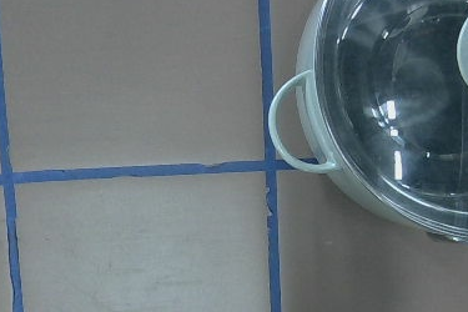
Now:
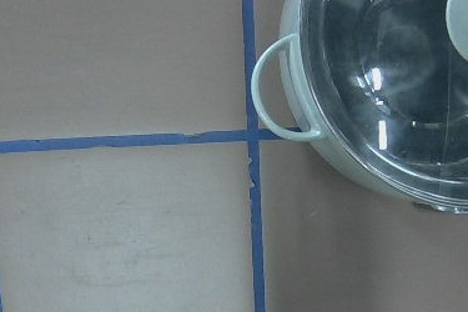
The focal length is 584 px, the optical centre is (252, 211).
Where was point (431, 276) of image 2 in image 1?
[447, 305]
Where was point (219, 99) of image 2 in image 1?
[237, 130]
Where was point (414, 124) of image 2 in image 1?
[429, 155]
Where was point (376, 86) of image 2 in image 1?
[390, 117]
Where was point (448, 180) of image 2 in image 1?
[462, 211]
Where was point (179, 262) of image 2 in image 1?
[197, 289]
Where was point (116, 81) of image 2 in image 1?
[139, 114]
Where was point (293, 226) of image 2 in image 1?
[310, 254]
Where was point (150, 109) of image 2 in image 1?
[171, 140]
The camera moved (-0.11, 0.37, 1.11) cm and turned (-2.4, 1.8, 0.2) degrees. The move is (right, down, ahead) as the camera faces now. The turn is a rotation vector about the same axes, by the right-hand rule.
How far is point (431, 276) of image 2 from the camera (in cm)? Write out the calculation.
Match in image 1: (447, 305)
Lens distortion: small
Without the rotation = (447, 305) rotated by (2.4, -1.8, -0.2) degrees = (426, 279)
Shift in x = 426 − 431 = -5 px, too small to triangulate
Depth ≈ 53.3 cm
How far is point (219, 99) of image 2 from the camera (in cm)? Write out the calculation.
Match in image 1: (237, 130)
Lens distortion: small
Without the rotation = (237, 130) rotated by (2.4, -1.8, -0.2) degrees = (218, 105)
Shift in y = 105 − 99 = 6 px, too small to triangulate
Depth ≈ 50.6 cm
